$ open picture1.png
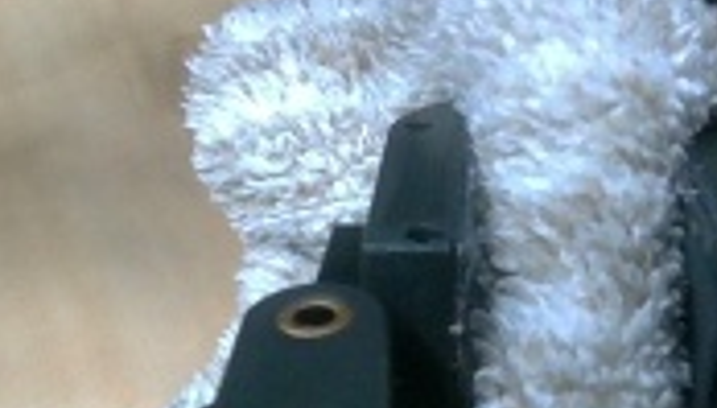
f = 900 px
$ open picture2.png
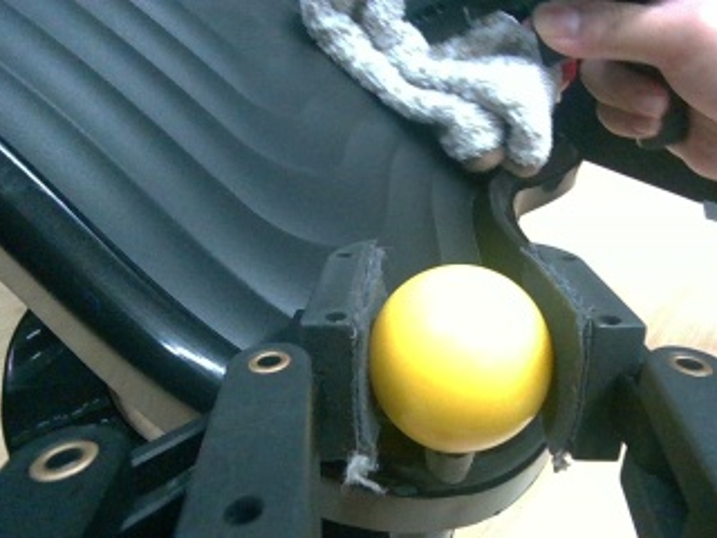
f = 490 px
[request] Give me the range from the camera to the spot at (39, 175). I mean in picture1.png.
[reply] 0.227 m
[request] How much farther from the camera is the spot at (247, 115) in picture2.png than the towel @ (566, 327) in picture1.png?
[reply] 0.087 m
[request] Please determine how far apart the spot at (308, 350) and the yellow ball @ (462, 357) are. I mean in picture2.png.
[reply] 0.025 m
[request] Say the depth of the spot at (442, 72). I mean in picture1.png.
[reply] 0.102 m
